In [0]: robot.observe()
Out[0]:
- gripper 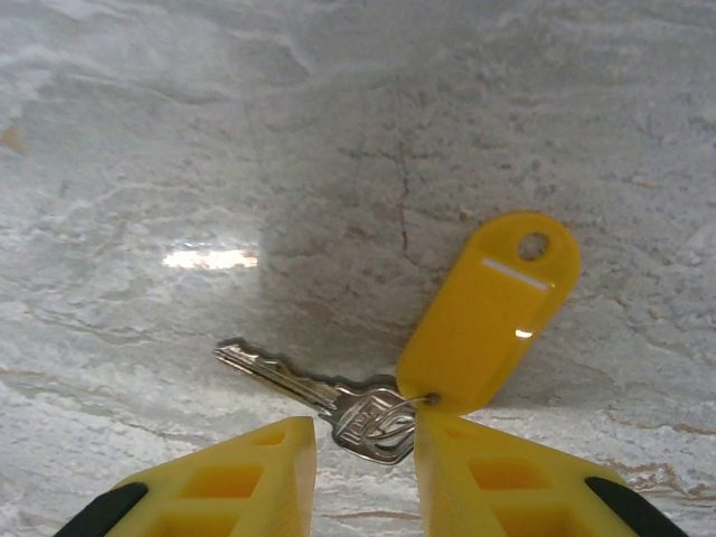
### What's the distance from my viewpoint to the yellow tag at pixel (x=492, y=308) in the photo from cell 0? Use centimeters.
8.5

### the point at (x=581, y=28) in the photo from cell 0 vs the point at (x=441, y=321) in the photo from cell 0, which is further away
point at (x=441, y=321) in the photo from cell 0

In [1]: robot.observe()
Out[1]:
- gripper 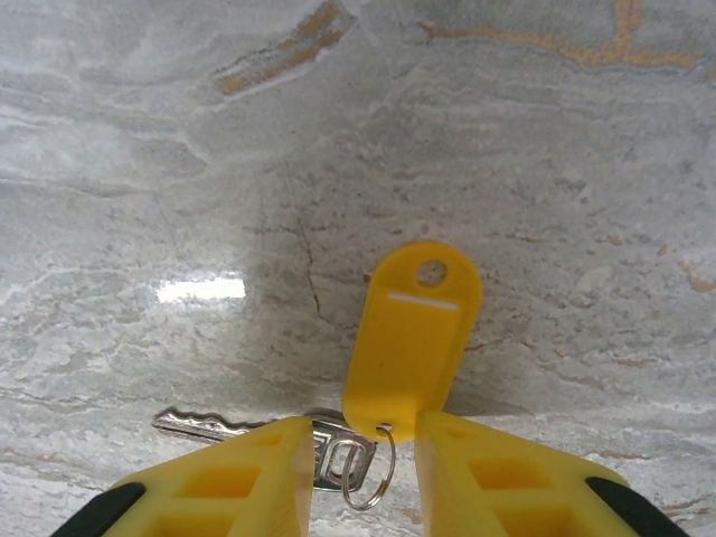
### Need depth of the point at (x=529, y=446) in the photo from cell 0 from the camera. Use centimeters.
7.3

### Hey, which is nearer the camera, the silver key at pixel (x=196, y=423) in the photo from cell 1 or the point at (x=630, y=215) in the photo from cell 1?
point at (x=630, y=215) in the photo from cell 1

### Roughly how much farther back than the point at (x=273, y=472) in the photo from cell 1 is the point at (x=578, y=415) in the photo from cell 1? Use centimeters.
3.2

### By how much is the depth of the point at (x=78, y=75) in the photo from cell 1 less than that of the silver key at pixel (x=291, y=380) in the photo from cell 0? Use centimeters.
2.9

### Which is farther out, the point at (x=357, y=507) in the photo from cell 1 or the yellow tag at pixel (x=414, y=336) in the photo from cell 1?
point at (x=357, y=507) in the photo from cell 1

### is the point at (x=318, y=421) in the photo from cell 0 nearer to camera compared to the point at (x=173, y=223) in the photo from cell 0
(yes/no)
No.

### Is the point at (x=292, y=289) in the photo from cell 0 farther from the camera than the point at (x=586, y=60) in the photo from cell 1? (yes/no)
Yes.

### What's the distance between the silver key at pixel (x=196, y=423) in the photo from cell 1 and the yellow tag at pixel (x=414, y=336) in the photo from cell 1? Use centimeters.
5.8

